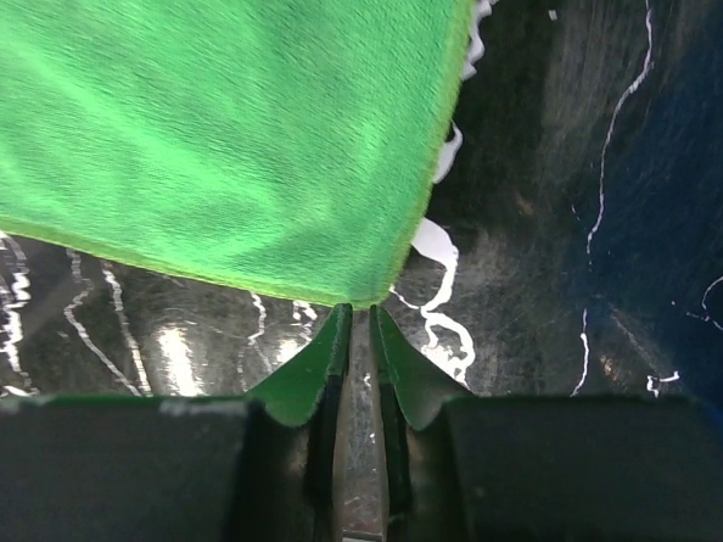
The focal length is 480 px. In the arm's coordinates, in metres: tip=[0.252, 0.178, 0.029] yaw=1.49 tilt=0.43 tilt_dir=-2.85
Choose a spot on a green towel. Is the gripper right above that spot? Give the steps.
Green towel: pixel (223, 121)
Spot straight below the gripper: (367, 292)
Offset right in the image ~ -0.043 m
Offset up in the image ~ 0.057 m
Image right, in the arm's axes = (cos(yaw), sin(yaw)) = (cos(1.49), sin(1.49)) = (0.081, 0.997)
Image up, in the arm's axes = (-sin(yaw), cos(yaw)) = (-0.997, 0.081)
Move = offset right * image right + offset up * image up = -0.043 * (0.081, 0.997) + 0.057 * (-0.997, 0.081) = (-0.060, -0.038) m
Goal = tip + move = (0.252, 0.178) + (-0.060, -0.038) = (0.192, 0.140) m
Length of the move = sqrt((-0.060)**2 + (-0.038)**2) = 0.071 m
Lined up (within 0.02 m)? 0.071 >= 0.02, so no
